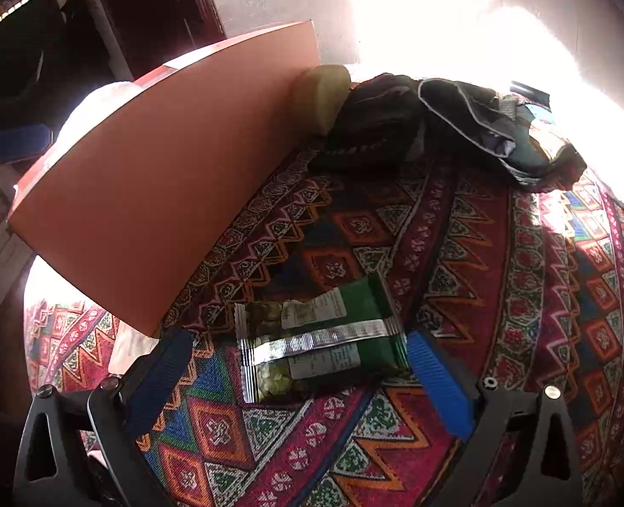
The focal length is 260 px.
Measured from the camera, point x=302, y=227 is 0.20 metres away.
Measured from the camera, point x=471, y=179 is 0.20 metres away.
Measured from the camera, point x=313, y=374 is 0.12 metres away.
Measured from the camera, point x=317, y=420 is 0.12 metres away.
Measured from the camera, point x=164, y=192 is 0.15 metres away.
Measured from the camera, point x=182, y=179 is 0.16 metres away.
